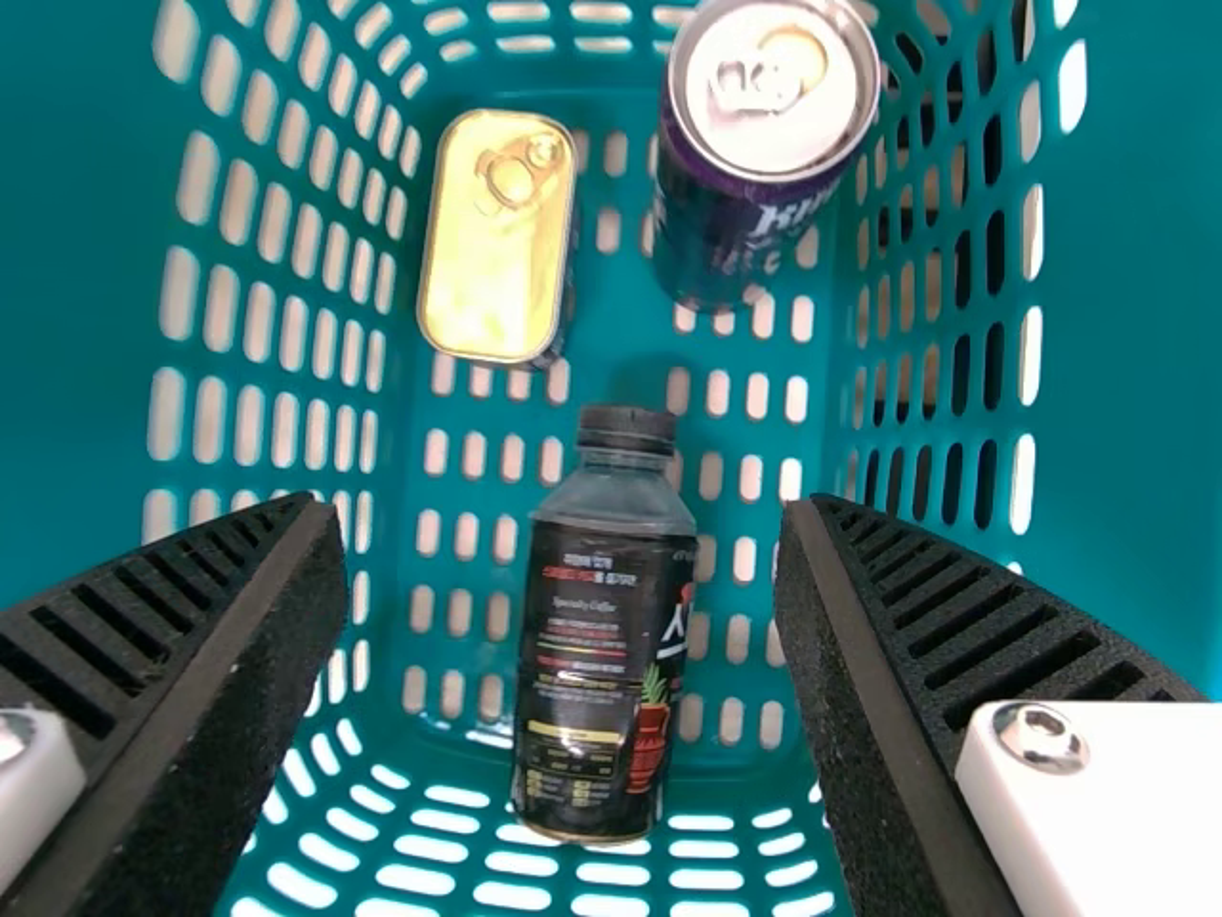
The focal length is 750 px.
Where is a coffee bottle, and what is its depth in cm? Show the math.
Location: (606, 652)
Edges: (586, 843), (625, 406)
Size in the image = √((625 − 586)² + (843 − 406)²) = 439 px
Actual size ≈ 16.2 cm
Distance from the camera = focal length × actual size / size in the image = 750 × 16.2 / 439 = 27.7 cm
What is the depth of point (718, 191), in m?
0.20
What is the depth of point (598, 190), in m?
0.35
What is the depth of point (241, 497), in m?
0.24
